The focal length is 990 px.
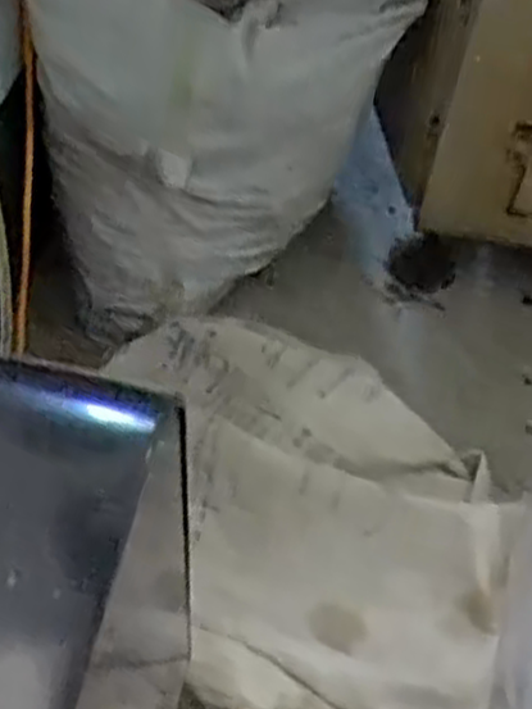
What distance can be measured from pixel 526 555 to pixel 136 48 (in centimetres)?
60.7

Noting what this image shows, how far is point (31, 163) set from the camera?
45.72 inches

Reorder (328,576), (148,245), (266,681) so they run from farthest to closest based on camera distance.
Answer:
(148,245) → (328,576) → (266,681)

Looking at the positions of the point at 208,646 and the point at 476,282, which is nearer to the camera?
the point at 208,646

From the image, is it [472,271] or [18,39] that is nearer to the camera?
[18,39]

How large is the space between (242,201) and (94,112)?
0.617ft

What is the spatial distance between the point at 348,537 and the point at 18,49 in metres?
0.626

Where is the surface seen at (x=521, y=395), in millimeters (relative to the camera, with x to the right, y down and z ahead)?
(327, 53, 1290)

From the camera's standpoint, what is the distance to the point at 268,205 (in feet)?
3.662

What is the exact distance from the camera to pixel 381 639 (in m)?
0.904

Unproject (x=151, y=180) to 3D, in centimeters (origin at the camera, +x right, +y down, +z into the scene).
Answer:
(-12.3, -18.7, 106.6)

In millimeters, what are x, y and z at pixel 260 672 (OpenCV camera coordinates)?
(-4, 269, 833)

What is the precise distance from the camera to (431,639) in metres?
0.919

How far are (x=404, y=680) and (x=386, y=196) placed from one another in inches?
31.93

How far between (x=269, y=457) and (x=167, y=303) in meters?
0.358

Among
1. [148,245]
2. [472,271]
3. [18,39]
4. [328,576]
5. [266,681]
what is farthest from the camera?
[472,271]

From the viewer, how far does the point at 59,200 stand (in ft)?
3.928

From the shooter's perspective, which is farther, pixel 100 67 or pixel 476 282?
pixel 476 282

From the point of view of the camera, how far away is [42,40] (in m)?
1.040

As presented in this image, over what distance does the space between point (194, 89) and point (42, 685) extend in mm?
909

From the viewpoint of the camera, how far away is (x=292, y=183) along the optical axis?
109.3 centimetres

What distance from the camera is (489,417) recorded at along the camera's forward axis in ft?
4.247

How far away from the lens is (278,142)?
1041mm
